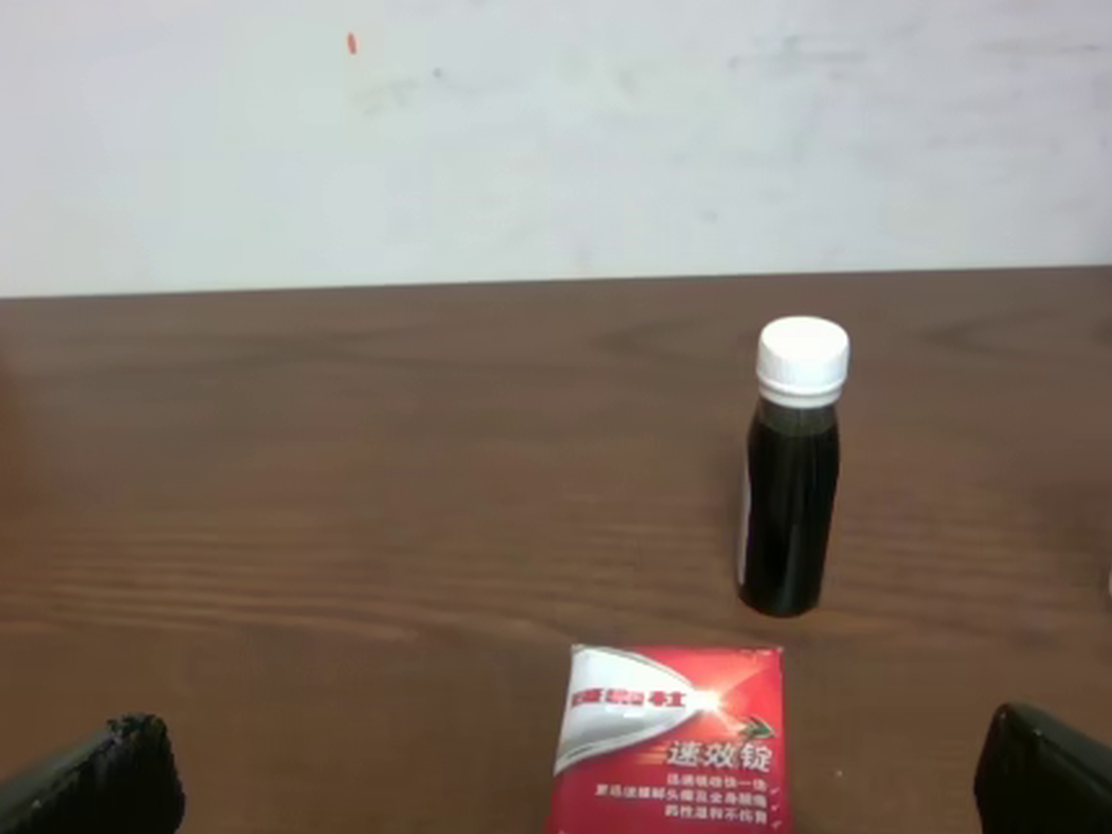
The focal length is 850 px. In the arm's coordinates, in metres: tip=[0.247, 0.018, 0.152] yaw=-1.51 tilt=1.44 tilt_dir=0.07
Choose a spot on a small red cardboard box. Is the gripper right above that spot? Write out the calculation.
Small red cardboard box: at (669, 775)
Going straight down, the gripper lands: below the image
Error right in the image ≈ 0.024 m
Error up in the image ≈ 0.070 m
Image right, in the arm's axes = (cos(yaw), sin(yaw)) = (cos(-1.51), sin(-1.51)) = (0.061, -0.998)
Image up, in the arm's axes = (-sin(yaw), cos(yaw)) = (0.998, 0.061)
Move = error right * image right + error up * image up = 0.024 * (0.061, -0.998) + 0.070 * (0.998, 0.061) = (0.071, -0.020) m
New position = tip + move = (0.247, 0.018) + (0.071, -0.020) = (0.318, -0.002) m
Length of the move = sqrt(0.071^2 + (-0.020)^2) = 0.074 m
Lined up (within 0.02 m)? 0.074 >= 0.02, so no
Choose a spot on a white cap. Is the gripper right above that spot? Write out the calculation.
White cap: at (804, 362)
Going straight down, the gripper lands: below the image
Error right in the image ≈ 0.078 m
Error up in the image ≈ 0.184 m
Image right, in the arm's axes = (cos(yaw), sin(yaw)) = (cos(-1.51), sin(-1.51)) = (0.061, -0.998)
Image up, in the arm's axes = (-sin(yaw), cos(yaw)) = (0.998, 0.061)
Move = error right * image right + error up * image up = 0.078 * (0.061, -0.998) + 0.184 * (0.998, 0.061) = (0.188, -0.067) m
New position = tip + move = (0.247, 0.018) + (0.188, -0.067) = (0.435, -0.049) m
Length of the move = sqrt(0.188^2 + (-0.067)^2) = 0.200 m
Lined up (within 0.02 m)? 0.200 >= 0.02, so no
